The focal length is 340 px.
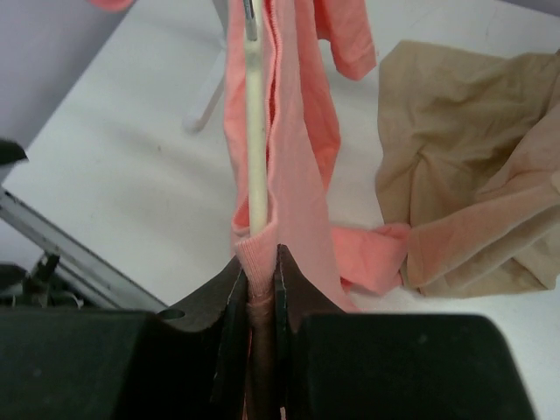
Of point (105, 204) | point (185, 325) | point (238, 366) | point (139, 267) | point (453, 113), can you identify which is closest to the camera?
point (185, 325)

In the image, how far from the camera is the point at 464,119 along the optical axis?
0.512 metres

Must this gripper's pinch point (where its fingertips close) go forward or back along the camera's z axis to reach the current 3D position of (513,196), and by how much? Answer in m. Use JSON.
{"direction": "forward", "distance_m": 0.073}

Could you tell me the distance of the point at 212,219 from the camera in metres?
0.552

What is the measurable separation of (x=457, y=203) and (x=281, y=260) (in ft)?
1.373

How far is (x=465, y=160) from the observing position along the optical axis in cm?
47.8

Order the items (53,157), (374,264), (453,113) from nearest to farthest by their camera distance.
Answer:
(374,264), (453,113), (53,157)

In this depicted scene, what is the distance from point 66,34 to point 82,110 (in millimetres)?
149

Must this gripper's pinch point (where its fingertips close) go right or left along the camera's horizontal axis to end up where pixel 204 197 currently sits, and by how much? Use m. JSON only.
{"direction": "left", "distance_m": 0.119}

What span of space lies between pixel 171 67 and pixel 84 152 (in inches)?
8.98

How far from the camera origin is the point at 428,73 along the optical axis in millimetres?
517

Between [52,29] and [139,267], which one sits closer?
[139,267]

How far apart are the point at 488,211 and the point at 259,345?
0.212 meters

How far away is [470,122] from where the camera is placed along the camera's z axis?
1.678 feet

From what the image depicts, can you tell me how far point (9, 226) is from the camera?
62.1 cm

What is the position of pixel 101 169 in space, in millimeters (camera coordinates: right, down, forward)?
(-322, -83, 614)

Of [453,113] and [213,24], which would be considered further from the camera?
[213,24]

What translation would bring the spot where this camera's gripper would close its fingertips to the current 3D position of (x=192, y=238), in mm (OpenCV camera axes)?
(-134, 21, 400)

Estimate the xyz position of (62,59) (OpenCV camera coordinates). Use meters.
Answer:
(-0.430, -0.308, 0.668)

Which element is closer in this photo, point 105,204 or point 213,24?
point 105,204

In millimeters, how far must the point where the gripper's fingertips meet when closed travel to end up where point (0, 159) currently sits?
194

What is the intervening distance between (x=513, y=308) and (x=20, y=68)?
884 mm

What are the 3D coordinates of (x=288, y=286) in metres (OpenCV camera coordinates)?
(0.002, 0.020, 0.098)

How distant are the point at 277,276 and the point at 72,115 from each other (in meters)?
0.715

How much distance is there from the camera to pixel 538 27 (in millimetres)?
538

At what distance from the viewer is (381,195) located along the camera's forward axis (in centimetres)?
51.1

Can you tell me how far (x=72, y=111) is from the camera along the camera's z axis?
66.2 centimetres
